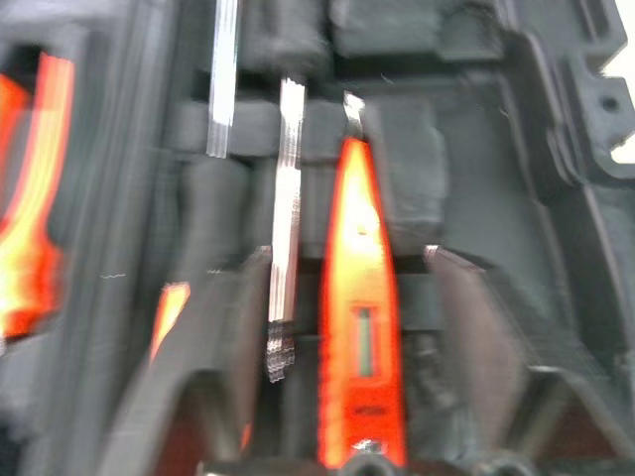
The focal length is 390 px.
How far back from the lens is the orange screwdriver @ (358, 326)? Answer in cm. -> 9.6
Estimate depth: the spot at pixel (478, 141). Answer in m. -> 0.129
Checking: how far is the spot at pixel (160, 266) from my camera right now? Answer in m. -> 0.108
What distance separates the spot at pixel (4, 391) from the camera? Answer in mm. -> 99
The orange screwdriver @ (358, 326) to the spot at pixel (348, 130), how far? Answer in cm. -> 5.9
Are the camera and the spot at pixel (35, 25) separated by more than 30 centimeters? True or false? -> false
